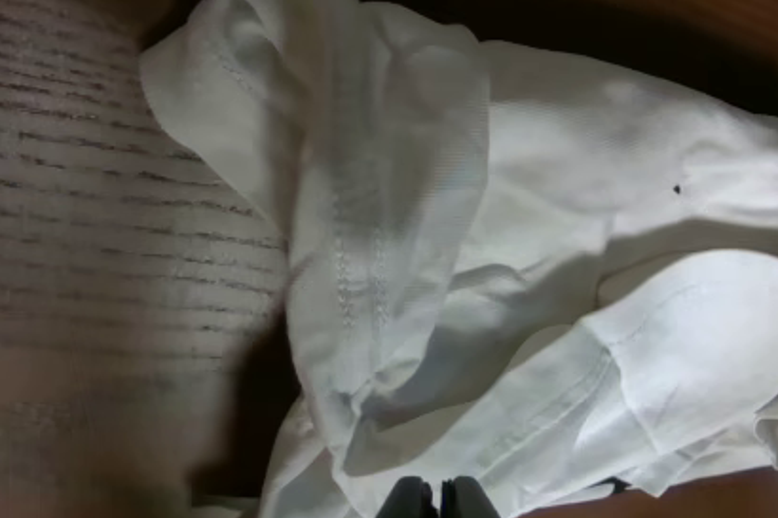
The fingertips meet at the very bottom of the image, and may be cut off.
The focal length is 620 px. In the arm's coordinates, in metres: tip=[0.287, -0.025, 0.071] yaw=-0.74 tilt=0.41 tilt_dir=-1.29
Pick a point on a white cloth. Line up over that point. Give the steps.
White cloth: pixel (579, 272)
Where the gripper would land: (364, 338)
Offset right in the image ≈ 0.060 m
Offset up in the image ≈ -0.008 m (measured in the arm's xy plane; from this camera angle, the point appears above the landing spot)
Image right, in the arm's axes = (cos(yaw), sin(yaw)) = (cos(-0.74), sin(-0.74)) = (0.738, -0.674)
Image up, in the arm's axes = (-sin(yaw), cos(yaw)) = (0.674, 0.738)
Move = offset right * image right + offset up * image up = 0.060 * (0.738, -0.674) + (-0.008) * (0.674, 0.738) = (0.039, -0.046) m
Goal = tip + move = (0.287, -0.025) + (0.039, -0.046) = (0.326, -0.071) m
Length of the move = sqrt(0.039^2 + (-0.046)^2) = 0.060 m
Lined up to begin with (within 0.02 m)? 0.060 >= 0.02, so no
